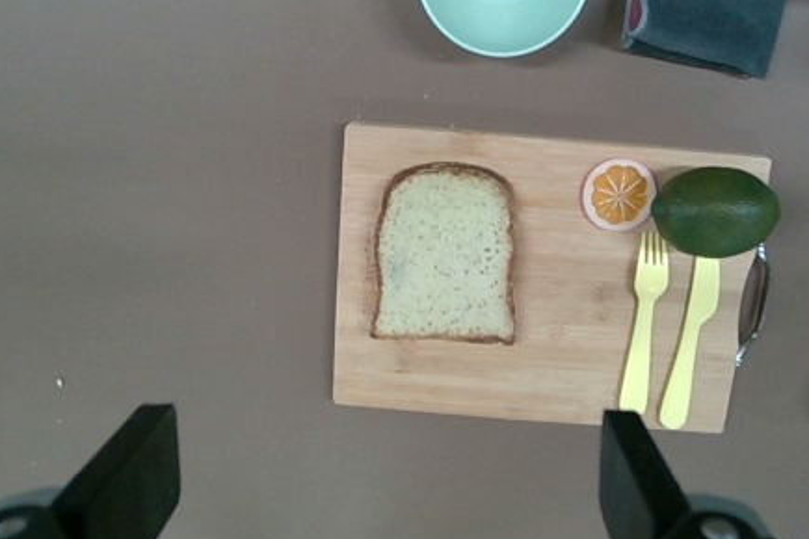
(1) Does the bread slice near <445, 246> fit in 20 centimeters of space side to side? Yes or no?
Solution: yes
(2) Kindly provide the distance between the yellow fork near <651, 277> and the orange slice near <618, 194>. I need it in centimetres.
Solution: 7.3
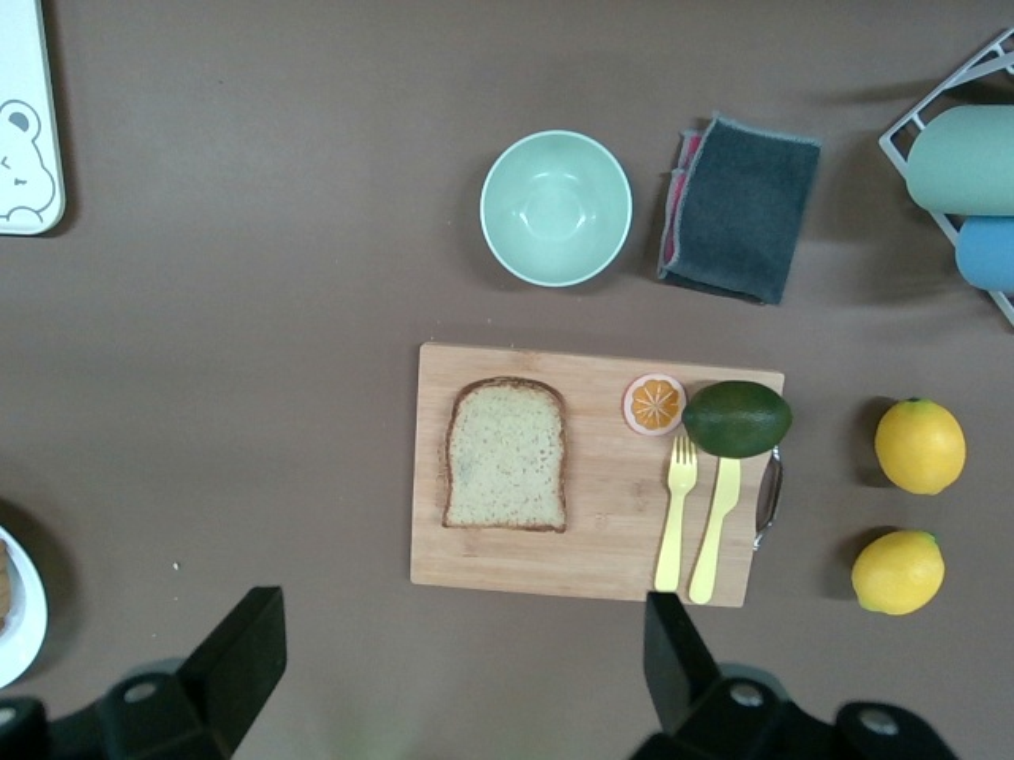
(3) Kindly provide the distance between the wooden cutting board near <604, 554> and the yellow fork near <685, 452>. I need it in centimetres.
Solution: 12.9
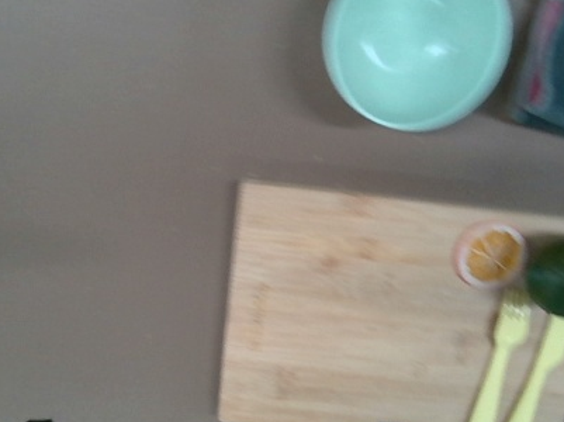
(4) Kindly provide the distance between the orange slice near <488, 251> and the wooden cutting board near <355, 328>. I need it in centimetres.
Solution: 13.2
